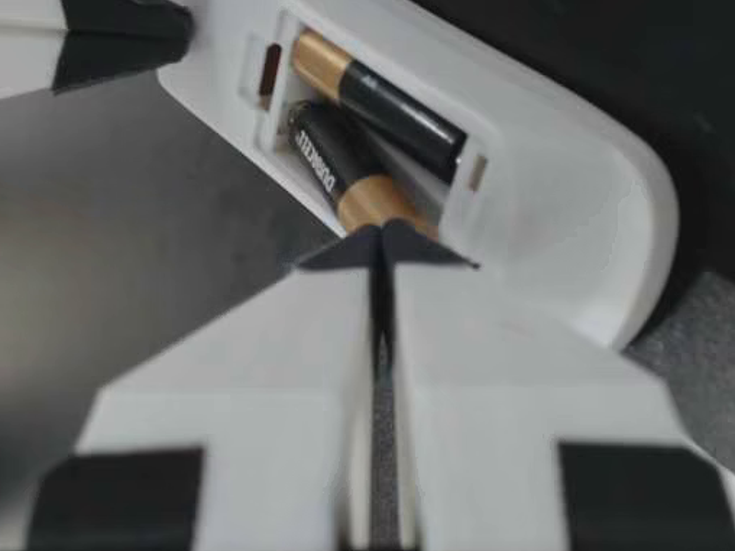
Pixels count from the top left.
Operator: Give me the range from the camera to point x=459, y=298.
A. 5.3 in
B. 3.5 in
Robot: B. 3.5 in
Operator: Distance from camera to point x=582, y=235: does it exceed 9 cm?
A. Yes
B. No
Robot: A. Yes
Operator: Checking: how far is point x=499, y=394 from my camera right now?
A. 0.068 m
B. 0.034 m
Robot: A. 0.068 m
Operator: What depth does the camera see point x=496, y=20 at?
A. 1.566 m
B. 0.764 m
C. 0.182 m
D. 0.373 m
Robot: C. 0.182 m
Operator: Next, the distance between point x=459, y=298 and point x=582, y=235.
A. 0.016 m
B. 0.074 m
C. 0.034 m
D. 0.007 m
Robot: B. 0.074 m
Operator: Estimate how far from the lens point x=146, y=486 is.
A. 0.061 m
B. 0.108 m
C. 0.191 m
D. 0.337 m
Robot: A. 0.061 m
